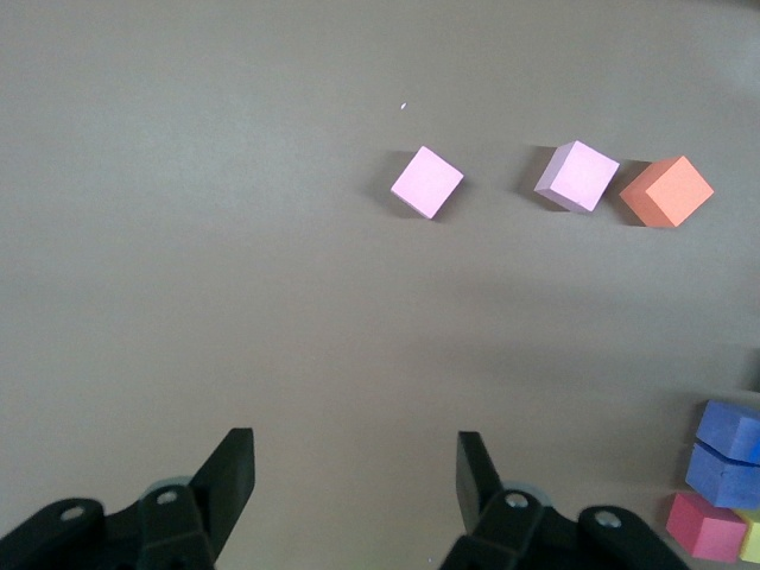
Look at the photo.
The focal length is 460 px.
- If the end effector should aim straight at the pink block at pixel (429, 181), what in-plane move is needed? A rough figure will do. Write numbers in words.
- Sixty-three millimetres right; one hundred fifty-six millimetres up.
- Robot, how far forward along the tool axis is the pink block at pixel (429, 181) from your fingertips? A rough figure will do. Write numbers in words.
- Three hundred eighty-nine millimetres.
